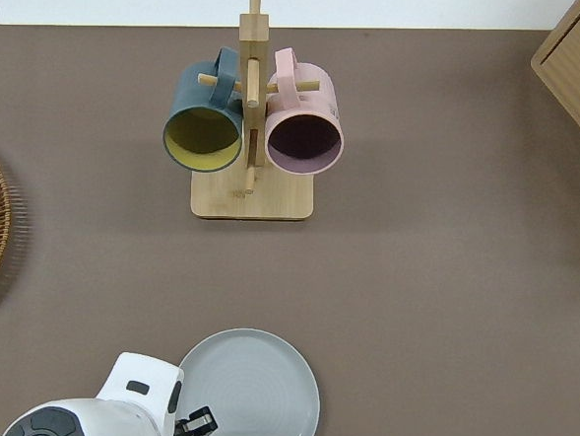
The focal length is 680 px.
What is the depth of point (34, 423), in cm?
49.9
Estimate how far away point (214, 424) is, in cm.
74.3
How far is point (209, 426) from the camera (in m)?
0.74
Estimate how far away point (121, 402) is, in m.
0.61
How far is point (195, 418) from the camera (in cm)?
74.0
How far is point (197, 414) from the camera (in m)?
0.76
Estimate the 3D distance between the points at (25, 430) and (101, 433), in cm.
5.4
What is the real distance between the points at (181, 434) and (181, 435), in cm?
0.2
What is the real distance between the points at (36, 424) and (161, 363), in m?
0.17
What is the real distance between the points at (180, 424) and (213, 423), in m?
0.04
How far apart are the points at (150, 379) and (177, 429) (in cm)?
8.3
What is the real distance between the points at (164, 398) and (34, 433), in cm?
15.5
